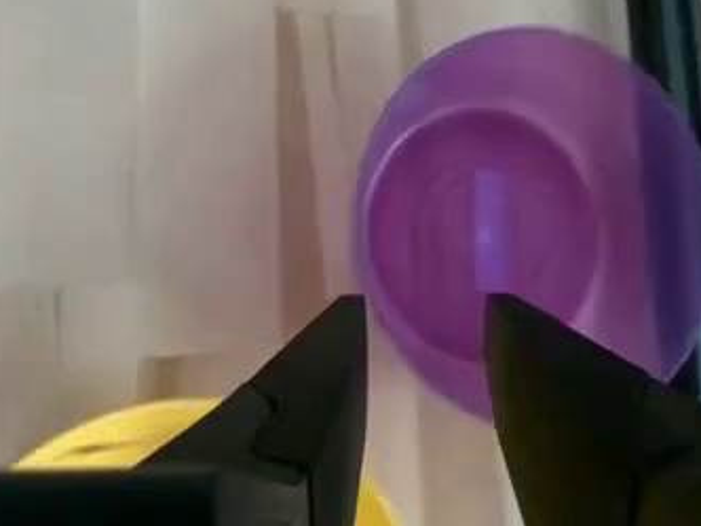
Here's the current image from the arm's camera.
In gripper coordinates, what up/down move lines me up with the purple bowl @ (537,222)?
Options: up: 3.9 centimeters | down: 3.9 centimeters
down: 3.9 centimeters

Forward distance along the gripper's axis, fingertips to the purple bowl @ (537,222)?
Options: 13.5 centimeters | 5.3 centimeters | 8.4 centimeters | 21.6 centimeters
13.5 centimeters

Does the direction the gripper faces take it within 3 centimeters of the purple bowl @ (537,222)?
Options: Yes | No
No

